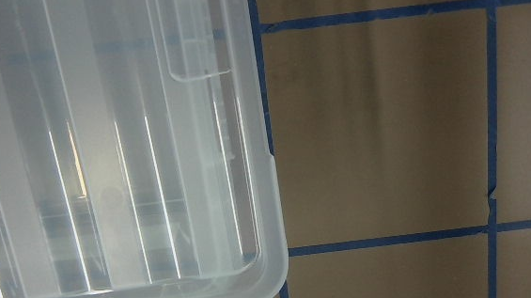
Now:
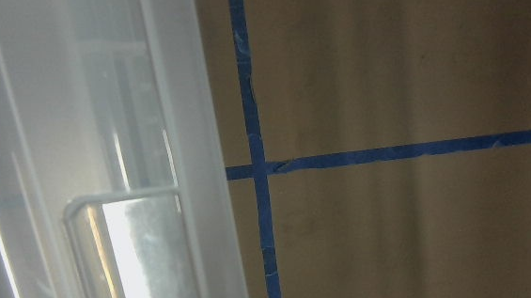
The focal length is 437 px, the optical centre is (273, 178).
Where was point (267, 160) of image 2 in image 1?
[261, 22]
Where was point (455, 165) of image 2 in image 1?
[400, 28]
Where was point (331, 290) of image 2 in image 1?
[309, 129]
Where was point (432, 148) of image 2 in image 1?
[382, 13]
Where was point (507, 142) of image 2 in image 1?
[438, 10]
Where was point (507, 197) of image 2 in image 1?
[439, 54]
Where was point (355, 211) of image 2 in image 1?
[326, 63]
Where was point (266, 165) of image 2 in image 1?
[260, 26]
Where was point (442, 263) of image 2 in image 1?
[393, 107]
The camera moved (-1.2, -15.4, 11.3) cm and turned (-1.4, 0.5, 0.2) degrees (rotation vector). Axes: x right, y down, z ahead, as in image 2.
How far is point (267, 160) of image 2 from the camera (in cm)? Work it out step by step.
Match in image 1: (261, 22)
Lens distortion: small
Without the rotation = (261, 22) rotated by (1.4, -0.5, -0.2) degrees = (256, 10)
Disparity in y = 10 - 160 = -150 px
Pixels from centre = 10 - 178 = -168 px
Depth = (focal length * move down - pixels from centre * move ahead) / disparity = (437 * (-15.4) - (-168) * 11.3) / (-150) = (-6729.8 - (-1898.4)) / (-150) = -4831.4 / (-150) = 32.2 cm
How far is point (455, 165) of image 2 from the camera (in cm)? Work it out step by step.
Match in image 1: (400, 28)
Lens distortion: small
Without the rotation = (400, 28) rotated by (1.4, -0.5, -0.2) degrees = (396, 16)
Disparity in y = 16 - 165 = -149 px
Pixels from centre = 16 - 178 = -162 px
Depth = (focal length * move down - pixels from centre * move ahead) / disparity = (437 * (-15.4) - (-162) * 11.3) / (-149) = (-6729.8 - (-1830.6)) / (-149) = -4899.2 / (-149) = 32.9 cm
